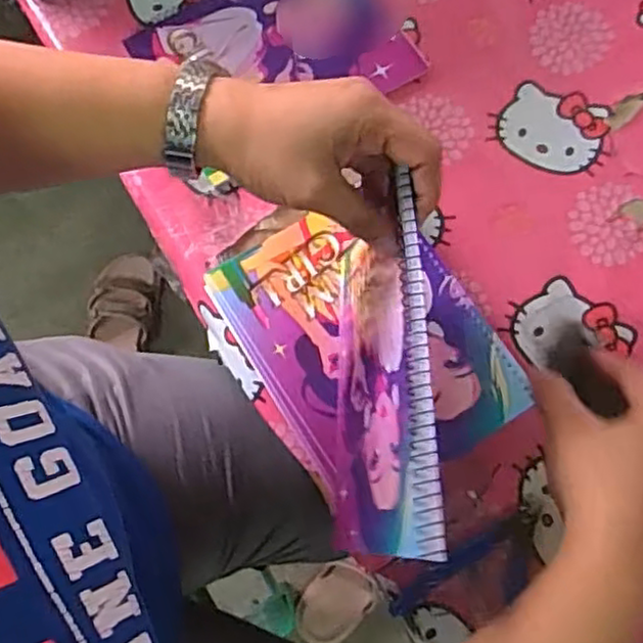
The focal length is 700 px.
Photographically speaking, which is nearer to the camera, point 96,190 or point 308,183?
point 308,183

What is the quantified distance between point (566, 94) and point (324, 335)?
285mm

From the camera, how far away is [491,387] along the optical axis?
0.482m

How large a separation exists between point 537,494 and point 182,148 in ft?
1.074

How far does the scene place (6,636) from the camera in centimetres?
20.5

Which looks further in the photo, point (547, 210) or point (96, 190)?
point (96, 190)

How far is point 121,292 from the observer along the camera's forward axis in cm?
118.2

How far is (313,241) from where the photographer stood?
50.4cm

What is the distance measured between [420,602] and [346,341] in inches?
7.08

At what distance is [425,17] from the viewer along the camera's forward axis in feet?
1.915

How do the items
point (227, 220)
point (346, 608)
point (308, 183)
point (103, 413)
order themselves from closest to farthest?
point (308, 183) → point (103, 413) → point (227, 220) → point (346, 608)

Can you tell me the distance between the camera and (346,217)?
1.173 ft

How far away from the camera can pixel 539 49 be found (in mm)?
584

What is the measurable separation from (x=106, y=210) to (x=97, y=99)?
937 mm

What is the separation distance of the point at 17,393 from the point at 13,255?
104.6 cm

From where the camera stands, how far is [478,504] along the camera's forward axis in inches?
18.91

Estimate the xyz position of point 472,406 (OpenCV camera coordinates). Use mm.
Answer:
(102, 58, 479)

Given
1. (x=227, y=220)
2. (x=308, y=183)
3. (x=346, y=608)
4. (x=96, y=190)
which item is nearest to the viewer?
(x=308, y=183)

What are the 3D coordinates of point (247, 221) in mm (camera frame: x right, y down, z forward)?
(-56, -75, 530)

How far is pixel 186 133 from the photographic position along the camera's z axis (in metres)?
0.345

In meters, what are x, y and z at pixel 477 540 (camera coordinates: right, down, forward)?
(0.105, 0.147, 0.472)

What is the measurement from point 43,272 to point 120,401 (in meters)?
0.810

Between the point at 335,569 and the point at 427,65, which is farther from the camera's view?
the point at 335,569
